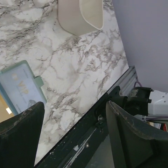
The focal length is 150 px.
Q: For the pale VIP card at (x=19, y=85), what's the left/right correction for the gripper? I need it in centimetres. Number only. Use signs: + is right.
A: -11
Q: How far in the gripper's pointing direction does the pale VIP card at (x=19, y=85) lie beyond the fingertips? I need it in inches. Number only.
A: 4
